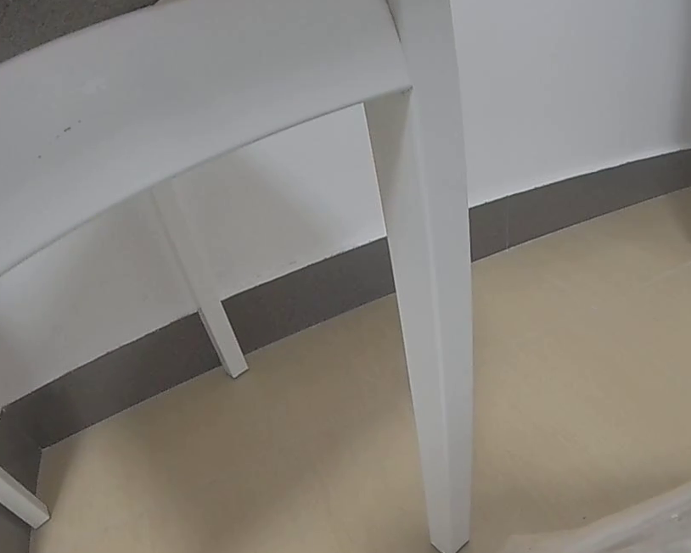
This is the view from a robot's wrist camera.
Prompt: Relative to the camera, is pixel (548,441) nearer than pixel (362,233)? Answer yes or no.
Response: yes

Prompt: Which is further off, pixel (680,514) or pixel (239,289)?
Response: pixel (239,289)

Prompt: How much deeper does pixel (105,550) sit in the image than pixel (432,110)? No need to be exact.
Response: roughly 23 cm

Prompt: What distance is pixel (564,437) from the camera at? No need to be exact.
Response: roughly 40 cm

